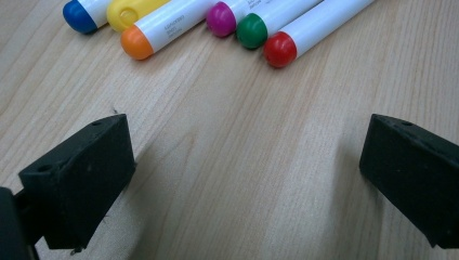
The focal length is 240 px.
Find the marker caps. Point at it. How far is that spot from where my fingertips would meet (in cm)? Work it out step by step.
Where the fingertips would meet: pixel (250, 134), depth ≈ 11.2 cm
Marker caps: pixel (247, 27), depth ≈ 10.7 cm
Ahead = object depth - fingertip depth = 10.7 - 11.2 = -0.5 cm
Right of the fingertips ≈ -0.2 cm
Down from the fingertips ≈ -4.9 cm
Distance = sqrt(ahead^2 + right^2 + down^2) = sqrt((-0.5)^2 + (-0.2)^2 + (-4.9)^2) = 4.9 cm
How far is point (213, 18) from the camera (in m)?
0.110
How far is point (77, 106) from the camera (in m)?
0.104
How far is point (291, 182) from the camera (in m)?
0.093
